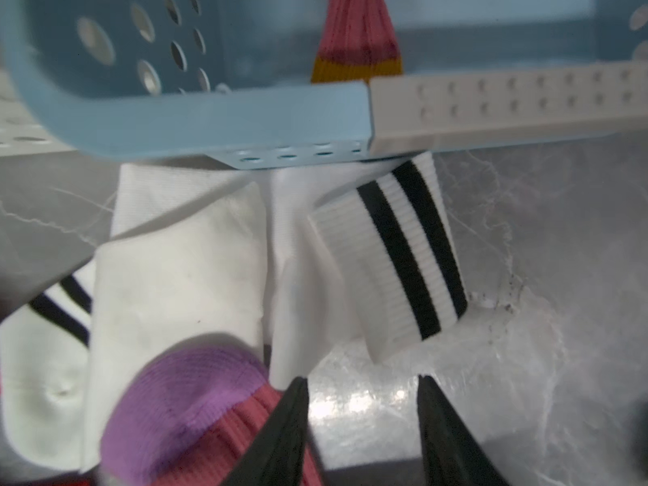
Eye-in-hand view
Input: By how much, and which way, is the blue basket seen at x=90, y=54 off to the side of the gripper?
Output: Left 0.058 m
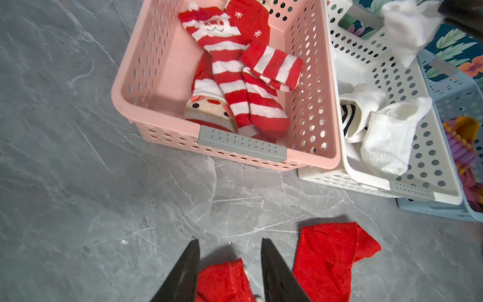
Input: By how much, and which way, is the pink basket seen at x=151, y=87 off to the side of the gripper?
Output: Left 0.093 m
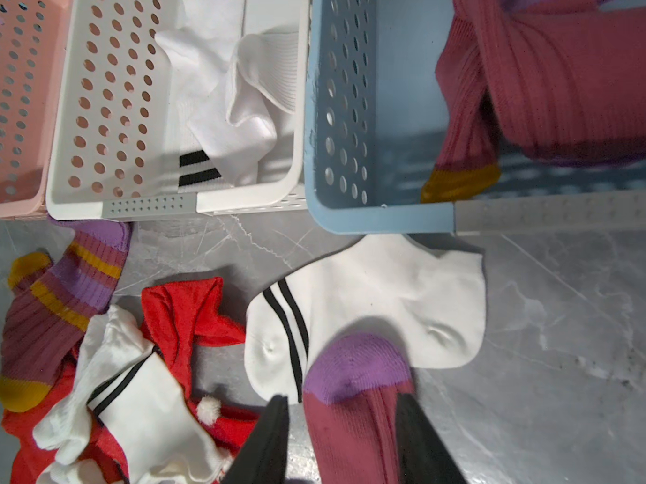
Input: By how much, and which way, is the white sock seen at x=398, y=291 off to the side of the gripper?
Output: Right 0.041 m
